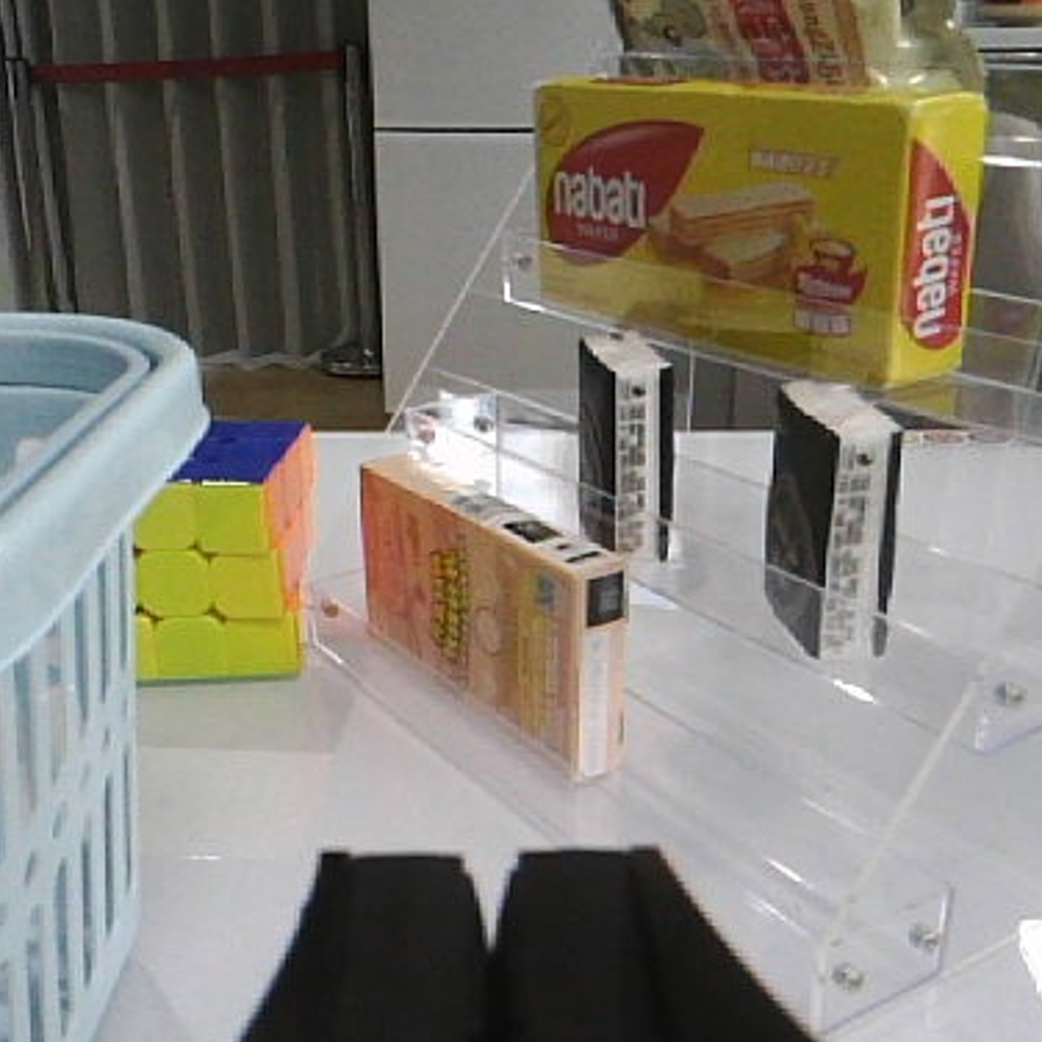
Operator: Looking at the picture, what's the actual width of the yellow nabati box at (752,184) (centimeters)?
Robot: About 9.1 cm.
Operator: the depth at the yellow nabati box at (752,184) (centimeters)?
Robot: About 47.2 cm.
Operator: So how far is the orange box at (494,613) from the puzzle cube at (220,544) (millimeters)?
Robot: About 120 mm.
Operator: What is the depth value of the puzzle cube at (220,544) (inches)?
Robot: About 21.7 in.
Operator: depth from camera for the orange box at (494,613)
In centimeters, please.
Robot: About 51.2 cm.
